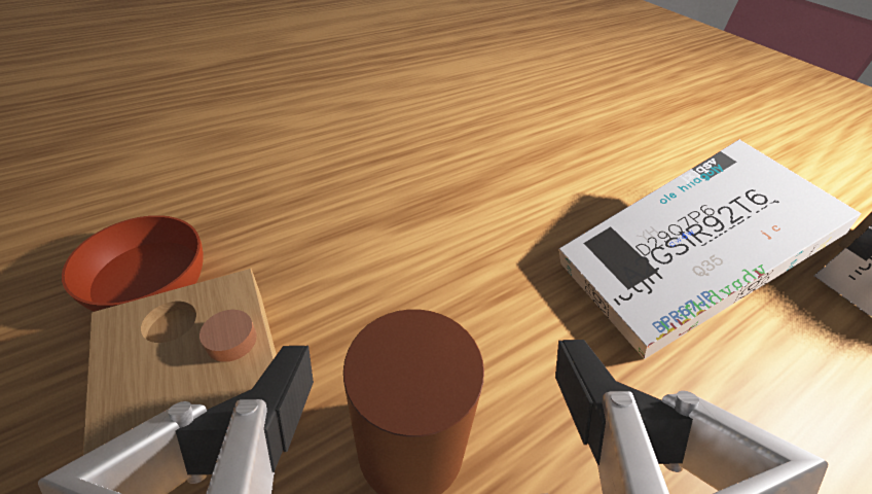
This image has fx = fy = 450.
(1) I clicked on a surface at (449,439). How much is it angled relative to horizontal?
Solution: 90°
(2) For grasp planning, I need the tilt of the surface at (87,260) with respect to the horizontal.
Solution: 76°
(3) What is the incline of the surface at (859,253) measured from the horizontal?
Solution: 68°
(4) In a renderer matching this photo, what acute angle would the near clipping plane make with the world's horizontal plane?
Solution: 45°
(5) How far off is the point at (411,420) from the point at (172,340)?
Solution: 15.2 cm
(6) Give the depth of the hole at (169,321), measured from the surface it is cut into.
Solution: 0.8 cm
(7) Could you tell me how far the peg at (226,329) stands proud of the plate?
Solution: 1.0 cm
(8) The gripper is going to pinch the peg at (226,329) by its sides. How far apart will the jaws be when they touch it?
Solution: 2.4 cm
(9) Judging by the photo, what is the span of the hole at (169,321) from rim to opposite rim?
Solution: 2.6 cm
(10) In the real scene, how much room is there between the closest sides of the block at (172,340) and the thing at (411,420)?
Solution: 3.8 cm
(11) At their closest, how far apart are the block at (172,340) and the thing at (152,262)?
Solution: 0.5 cm
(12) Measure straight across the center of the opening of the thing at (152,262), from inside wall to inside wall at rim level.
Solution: 7.0 cm
